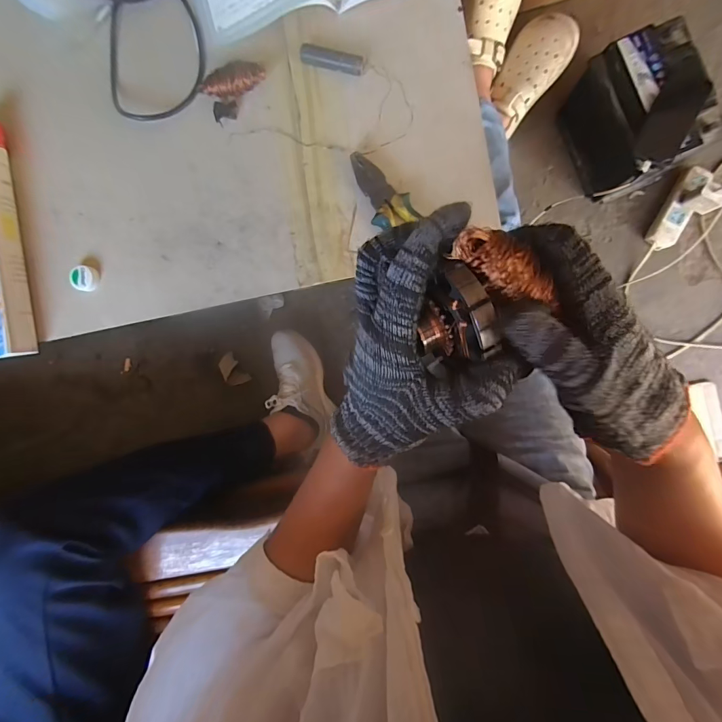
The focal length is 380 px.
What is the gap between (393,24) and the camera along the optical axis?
1.454 ft

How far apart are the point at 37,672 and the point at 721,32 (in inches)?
66.57

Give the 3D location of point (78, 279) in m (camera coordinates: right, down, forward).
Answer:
(-0.359, -0.104, 0.484)

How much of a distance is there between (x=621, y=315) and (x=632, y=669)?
0.178m

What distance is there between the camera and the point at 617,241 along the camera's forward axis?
0.835 meters

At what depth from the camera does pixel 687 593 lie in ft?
0.711

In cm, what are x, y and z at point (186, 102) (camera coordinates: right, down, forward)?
(-21.4, -31.8, 46.9)

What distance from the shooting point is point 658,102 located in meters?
0.654

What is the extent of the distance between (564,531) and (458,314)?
0.218 metres

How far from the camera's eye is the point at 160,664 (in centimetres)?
25.4

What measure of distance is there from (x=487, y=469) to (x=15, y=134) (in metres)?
0.714

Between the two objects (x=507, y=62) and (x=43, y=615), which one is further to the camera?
(x=507, y=62)

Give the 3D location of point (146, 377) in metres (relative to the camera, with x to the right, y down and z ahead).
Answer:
(-0.535, 0.042, 0.951)

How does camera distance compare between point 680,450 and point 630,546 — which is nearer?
point 680,450

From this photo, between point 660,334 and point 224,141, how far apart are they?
3.067 ft

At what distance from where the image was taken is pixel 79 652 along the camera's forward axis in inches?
21.63

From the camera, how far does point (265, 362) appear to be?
92.7 cm

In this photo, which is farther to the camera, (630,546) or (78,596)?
(78,596)

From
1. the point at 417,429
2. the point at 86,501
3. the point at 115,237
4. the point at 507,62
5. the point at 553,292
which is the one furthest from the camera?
the point at 507,62

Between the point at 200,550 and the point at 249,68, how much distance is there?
2.272 feet

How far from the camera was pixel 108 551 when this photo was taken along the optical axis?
1.888ft

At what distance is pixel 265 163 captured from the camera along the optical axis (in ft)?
1.530

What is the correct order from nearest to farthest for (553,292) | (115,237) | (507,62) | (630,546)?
(553,292) → (630,546) → (115,237) → (507,62)
